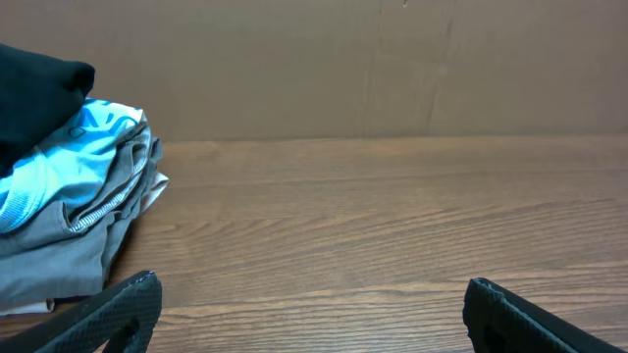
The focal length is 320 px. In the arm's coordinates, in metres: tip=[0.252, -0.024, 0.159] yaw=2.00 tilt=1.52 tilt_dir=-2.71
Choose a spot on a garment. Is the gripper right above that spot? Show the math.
Garment: at (46, 83)
Spot straight below the gripper: below the picture
Gap right in the picture ~ -0.252 m
Gap up in the picture ~ 0.231 m
Picture right, in the arm's axes = (cos(yaw), sin(yaw)) = (cos(2.00), sin(2.00)) = (-0.416, 0.909)
Picture up, in the arm's axes = (-sin(yaw), cos(yaw)) = (-0.909, -0.416)
Move = gap right * picture right + gap up * picture up = -0.252 * (-0.416, 0.909) + 0.231 * (-0.909, -0.416) = (-0.105, -0.325) m
Goal = tip + move = (0.252, -0.024) + (-0.105, -0.325) = (0.147, -0.349) m
Distance to move = sqrt((-0.105)**2 + (-0.325)**2) = 0.342 m
Lined up (within 0.02 m)? 0.342 >= 0.02, so no
